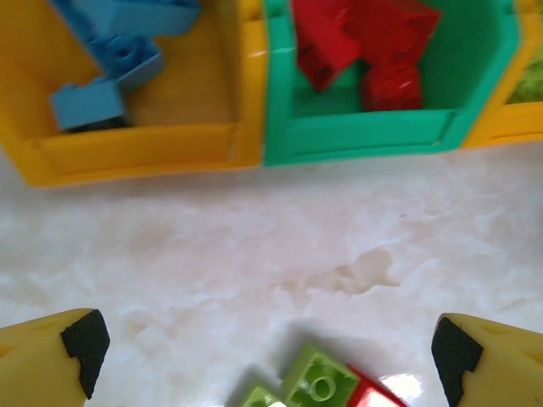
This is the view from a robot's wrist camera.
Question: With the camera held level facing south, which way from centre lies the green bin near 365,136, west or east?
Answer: west

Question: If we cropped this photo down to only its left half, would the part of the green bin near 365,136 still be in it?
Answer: no

